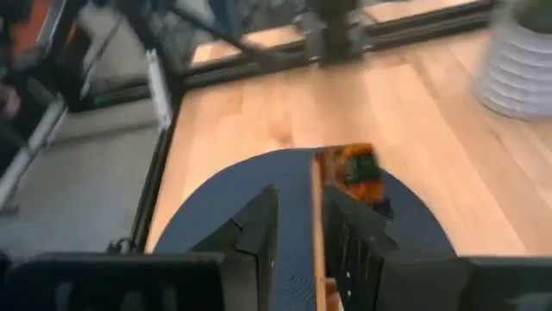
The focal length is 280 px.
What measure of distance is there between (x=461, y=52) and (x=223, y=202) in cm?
50.9

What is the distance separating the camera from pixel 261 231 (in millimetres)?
69

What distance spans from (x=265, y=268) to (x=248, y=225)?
0.015m

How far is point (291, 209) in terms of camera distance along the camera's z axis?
0.391 meters

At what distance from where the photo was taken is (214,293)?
1.41 inches

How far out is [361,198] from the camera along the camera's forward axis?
0.312 m

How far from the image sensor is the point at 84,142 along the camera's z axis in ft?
1.971

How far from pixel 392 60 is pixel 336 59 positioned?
109 millimetres

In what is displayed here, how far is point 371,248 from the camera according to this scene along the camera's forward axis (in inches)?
2.56

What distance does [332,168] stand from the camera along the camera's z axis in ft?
1.146

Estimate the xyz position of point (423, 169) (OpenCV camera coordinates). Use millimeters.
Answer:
(204, 20, 387)

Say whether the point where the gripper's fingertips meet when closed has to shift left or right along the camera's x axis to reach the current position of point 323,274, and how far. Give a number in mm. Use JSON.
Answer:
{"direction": "right", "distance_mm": 37}

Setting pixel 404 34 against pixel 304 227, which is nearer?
pixel 304 227

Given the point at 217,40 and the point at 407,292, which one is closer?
the point at 407,292

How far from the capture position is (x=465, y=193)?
0.353 m

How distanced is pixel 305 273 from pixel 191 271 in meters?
0.328

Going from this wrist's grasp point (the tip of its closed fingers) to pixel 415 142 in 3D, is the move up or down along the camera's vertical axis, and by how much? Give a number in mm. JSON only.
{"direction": "up", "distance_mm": 37}

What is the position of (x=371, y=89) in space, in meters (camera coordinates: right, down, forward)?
(0.173, -0.120, 0.509)

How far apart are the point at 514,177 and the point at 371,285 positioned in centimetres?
40.1

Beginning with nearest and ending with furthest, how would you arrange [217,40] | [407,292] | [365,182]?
[407,292] < [365,182] < [217,40]

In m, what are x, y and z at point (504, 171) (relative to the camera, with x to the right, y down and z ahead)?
(0.296, 0.021, 0.360)

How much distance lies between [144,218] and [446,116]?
1.635 ft

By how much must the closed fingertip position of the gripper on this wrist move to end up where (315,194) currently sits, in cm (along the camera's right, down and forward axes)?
(3.7, 3.0, 23.5)

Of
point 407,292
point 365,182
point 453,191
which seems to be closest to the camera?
point 407,292

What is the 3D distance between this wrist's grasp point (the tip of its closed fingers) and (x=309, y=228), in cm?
27.2

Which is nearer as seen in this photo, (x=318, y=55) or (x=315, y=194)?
(x=315, y=194)

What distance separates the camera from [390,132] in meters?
0.440
